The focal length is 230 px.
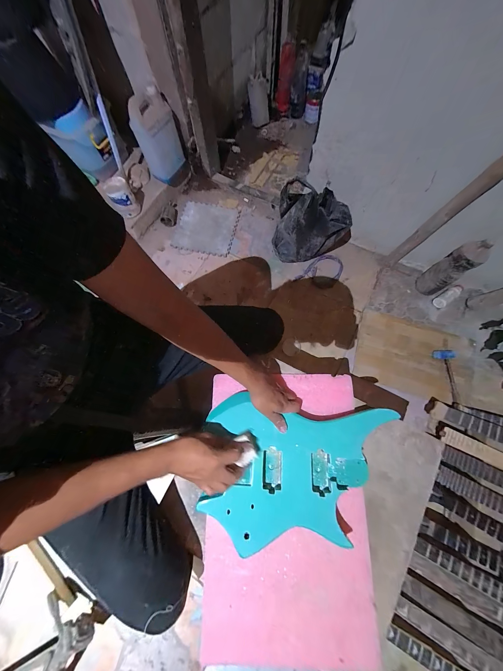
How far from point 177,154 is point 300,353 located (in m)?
1.120

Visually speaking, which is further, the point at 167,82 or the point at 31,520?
the point at 167,82

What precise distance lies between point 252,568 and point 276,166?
1.621m

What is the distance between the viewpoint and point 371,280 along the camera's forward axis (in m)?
1.092

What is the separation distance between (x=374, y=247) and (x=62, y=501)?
4.399ft

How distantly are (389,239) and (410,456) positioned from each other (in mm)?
925

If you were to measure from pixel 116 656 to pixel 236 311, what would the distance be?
1154 mm

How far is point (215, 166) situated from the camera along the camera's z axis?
1289mm

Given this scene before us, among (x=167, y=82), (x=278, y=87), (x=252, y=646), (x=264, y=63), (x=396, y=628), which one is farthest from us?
(x=278, y=87)

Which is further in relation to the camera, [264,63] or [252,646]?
[264,63]

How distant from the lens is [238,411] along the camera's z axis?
50.1 cm

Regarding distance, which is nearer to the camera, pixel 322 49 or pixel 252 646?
pixel 252 646

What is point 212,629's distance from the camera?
1.445 ft

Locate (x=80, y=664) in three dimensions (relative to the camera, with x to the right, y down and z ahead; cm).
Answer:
(-54.6, 105.2, 72.7)

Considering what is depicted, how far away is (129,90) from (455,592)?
85.47 inches

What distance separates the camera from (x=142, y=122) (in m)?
0.967

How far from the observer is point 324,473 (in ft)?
1.575

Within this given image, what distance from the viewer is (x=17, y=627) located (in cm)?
75.5

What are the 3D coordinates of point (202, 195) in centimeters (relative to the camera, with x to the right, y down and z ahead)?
(-26.8, -76.5, 124.4)

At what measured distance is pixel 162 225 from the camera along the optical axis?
114.9 centimetres

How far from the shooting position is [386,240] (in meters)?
1.051

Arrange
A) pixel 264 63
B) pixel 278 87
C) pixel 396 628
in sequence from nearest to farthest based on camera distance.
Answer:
pixel 396 628 < pixel 264 63 < pixel 278 87

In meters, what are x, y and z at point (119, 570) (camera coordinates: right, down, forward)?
(-0.214, 0.379, 0.367)
